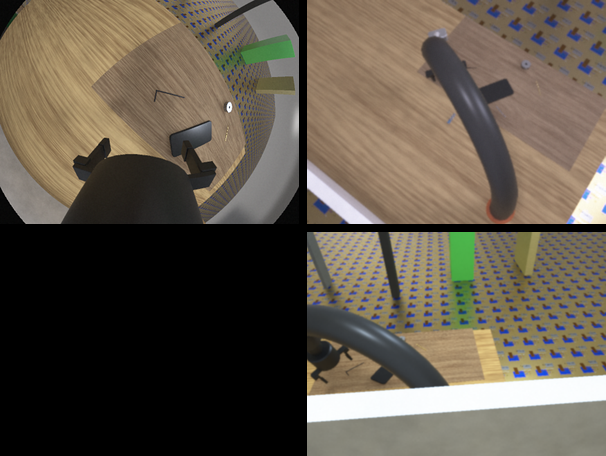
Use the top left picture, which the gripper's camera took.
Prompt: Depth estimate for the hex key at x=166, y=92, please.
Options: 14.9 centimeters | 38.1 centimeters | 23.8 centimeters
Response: 23.8 centimeters

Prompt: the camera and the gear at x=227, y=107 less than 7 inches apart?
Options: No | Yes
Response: No

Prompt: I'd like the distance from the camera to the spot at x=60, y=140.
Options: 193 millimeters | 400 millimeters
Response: 193 millimeters

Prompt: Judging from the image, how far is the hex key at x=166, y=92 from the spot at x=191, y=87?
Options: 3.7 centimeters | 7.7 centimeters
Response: 7.7 centimeters

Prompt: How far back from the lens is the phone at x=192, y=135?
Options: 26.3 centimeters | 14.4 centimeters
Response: 26.3 centimeters

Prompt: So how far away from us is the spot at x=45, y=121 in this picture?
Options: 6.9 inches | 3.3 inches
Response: 6.9 inches

